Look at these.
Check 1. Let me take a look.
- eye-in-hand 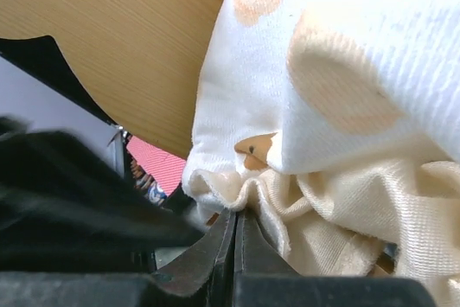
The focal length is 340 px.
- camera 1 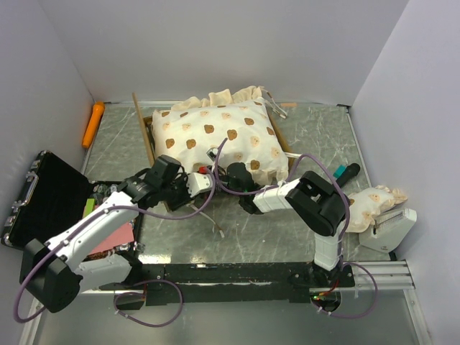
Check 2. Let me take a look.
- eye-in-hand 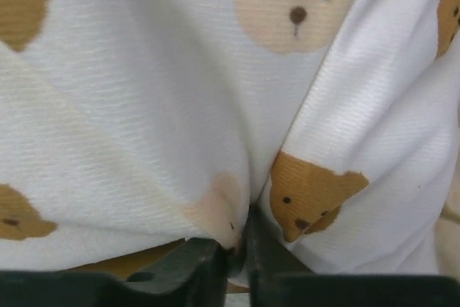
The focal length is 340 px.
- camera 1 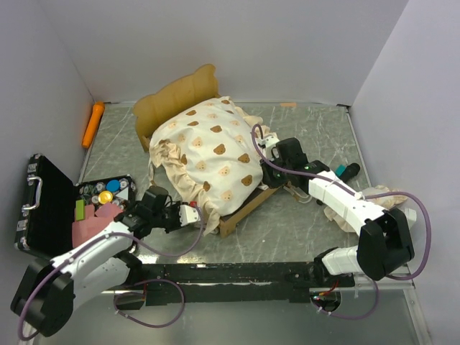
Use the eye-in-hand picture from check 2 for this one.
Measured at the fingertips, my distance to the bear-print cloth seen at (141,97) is 80mm.
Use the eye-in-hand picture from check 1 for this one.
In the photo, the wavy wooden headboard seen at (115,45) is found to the left of the gripper.
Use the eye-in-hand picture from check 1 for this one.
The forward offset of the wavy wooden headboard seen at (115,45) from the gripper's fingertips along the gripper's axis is 74mm.
